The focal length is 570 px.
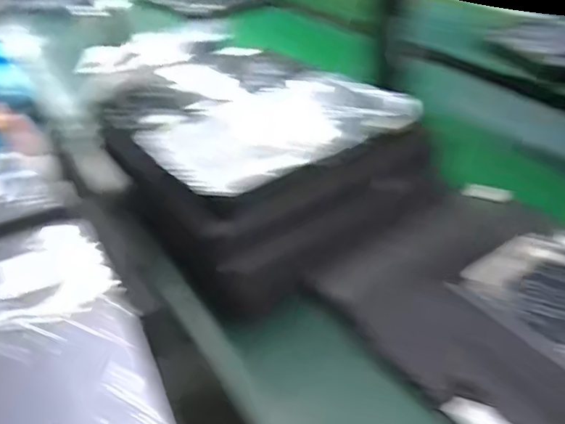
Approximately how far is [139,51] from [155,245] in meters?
0.555

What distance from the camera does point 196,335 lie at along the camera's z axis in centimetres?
58.8

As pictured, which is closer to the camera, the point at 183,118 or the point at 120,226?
the point at 183,118

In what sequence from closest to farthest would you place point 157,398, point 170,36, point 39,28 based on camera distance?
point 157,398 → point 170,36 → point 39,28

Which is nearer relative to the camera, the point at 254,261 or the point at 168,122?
the point at 254,261

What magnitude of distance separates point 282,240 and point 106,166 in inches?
16.31

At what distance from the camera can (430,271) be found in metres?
0.589

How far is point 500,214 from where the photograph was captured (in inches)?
25.58

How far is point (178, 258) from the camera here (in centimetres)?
65.6

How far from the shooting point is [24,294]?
0.704 m

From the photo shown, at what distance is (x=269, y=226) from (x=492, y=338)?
0.231 meters

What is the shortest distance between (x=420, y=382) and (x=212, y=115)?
1.248ft

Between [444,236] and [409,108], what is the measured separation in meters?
0.142

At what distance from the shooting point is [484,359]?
52.7cm

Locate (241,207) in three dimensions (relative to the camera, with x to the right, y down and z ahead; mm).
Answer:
(-40, -5, 570)

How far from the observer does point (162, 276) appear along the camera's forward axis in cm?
66.5

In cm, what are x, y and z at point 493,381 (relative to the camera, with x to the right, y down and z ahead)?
(18.3, 14.7, 51.3)

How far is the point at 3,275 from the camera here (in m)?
0.716

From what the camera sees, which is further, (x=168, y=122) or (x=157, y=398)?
(x=168, y=122)

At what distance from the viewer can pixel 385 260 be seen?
0.609 metres

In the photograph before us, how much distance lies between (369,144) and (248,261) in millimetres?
175

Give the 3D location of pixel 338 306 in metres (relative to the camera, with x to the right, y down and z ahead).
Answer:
(0.058, 0.098, 0.603)

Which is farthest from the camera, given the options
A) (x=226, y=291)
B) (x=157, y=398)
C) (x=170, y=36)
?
(x=170, y=36)
